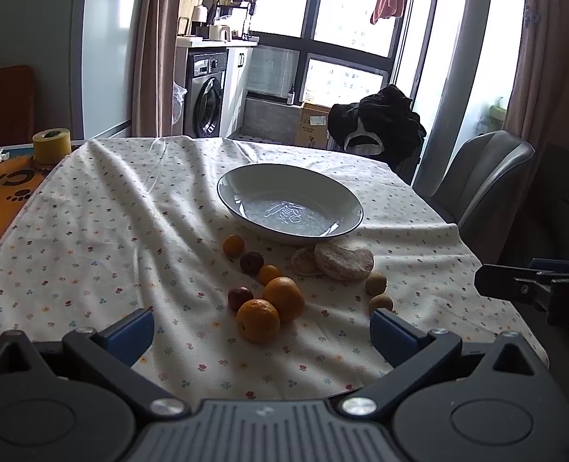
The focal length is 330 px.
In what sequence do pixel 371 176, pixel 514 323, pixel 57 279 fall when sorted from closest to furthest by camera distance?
1. pixel 57 279
2. pixel 514 323
3. pixel 371 176

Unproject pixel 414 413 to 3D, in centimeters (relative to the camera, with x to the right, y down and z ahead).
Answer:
(2.7, 3.7, 5.5)

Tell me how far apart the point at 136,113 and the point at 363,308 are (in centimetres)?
125.8

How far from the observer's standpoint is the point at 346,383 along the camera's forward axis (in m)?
0.262

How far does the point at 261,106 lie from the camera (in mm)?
2878

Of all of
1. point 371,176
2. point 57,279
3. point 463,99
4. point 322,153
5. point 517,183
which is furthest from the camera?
point 463,99

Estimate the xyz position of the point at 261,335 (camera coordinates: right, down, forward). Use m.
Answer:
(-0.019, 0.089, 0.270)

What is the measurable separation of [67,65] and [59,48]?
74 millimetres

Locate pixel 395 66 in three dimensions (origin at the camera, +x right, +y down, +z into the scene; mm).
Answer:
(985, -1427, 2491)

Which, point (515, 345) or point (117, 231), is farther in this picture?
point (117, 231)

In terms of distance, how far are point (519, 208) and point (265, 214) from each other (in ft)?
4.457

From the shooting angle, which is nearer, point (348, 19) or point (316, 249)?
point (316, 249)

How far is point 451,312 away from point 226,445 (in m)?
0.388

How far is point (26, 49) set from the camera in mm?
755

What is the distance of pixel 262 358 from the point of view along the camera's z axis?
0.269 metres

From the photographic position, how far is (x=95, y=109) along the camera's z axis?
0.963 meters

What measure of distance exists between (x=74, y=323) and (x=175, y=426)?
0.873ft

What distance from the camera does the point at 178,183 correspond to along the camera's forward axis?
0.493 meters

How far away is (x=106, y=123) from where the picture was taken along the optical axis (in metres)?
1.054

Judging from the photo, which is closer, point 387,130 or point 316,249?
point 316,249

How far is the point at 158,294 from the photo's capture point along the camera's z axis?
302 millimetres

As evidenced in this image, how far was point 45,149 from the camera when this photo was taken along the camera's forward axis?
1.554 ft

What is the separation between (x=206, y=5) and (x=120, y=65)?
191.6cm
